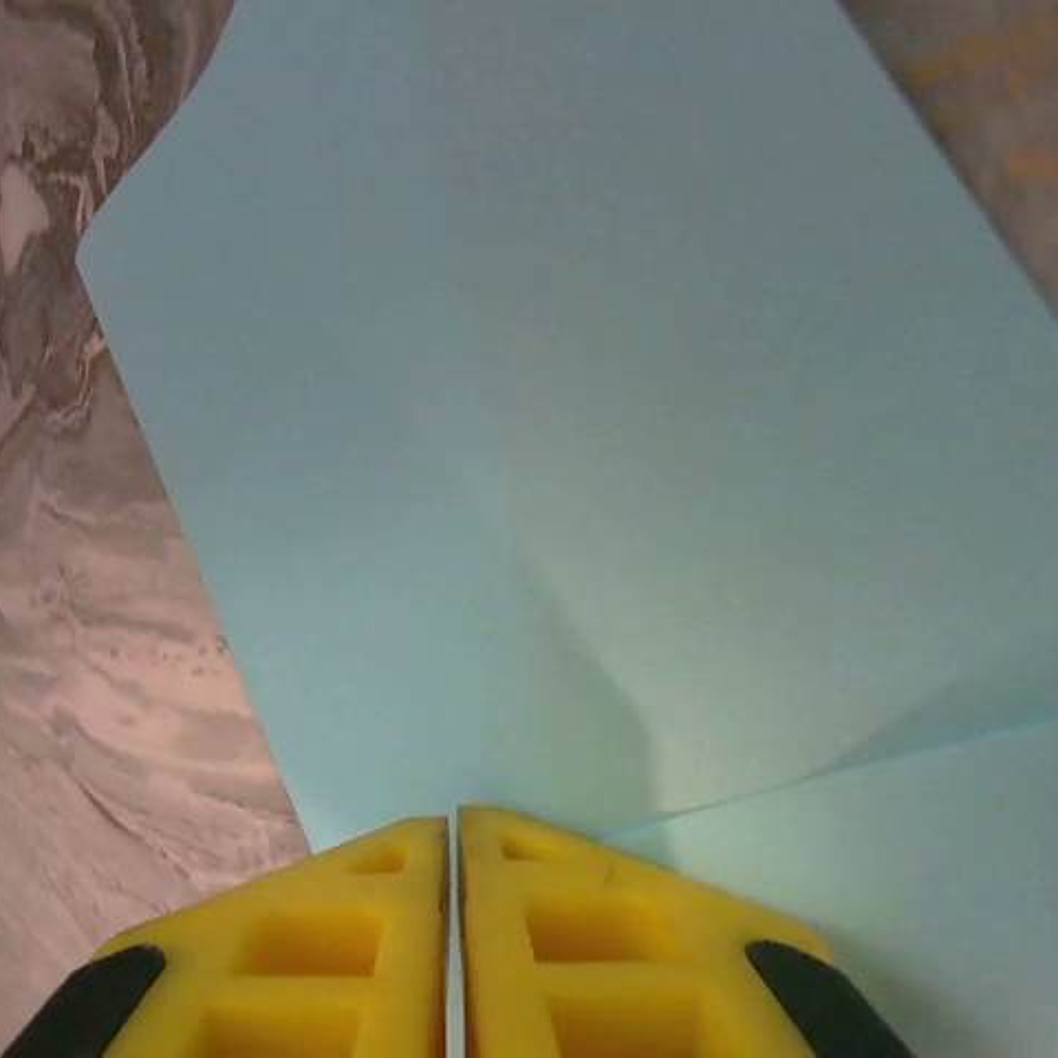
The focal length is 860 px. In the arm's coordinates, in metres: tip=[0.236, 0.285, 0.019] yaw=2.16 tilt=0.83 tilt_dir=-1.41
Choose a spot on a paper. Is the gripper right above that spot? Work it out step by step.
Paper: at (638, 457)
Spot straight below the gripper: (474, 847)
Gap right in the picture ≈ 0.020 m
Gap up in the picture ≈ 0.043 m
Picture right, in the arm's axes = (cos(yaw), sin(yaw)) = (cos(2.16), sin(2.16)) = (-0.556, 0.831)
Picture up, in the arm's axes = (-sin(yaw), cos(yaw)) = (-0.831, -0.556)
Move = gap right × picture right + gap up × picture up = 0.020 × (-0.556, 0.831) + 0.043 × (-0.831, -0.556) = (-0.047, -0.007) m
New position = tip + move = (0.236, 0.285) + (-0.047, -0.007) = (0.189, 0.278) m
Length of the move = √((-0.047)² + (-0.007)²) = 0.048 m
Lined up (within 0.02 m)? 0.048 ≥ 0.02, so no
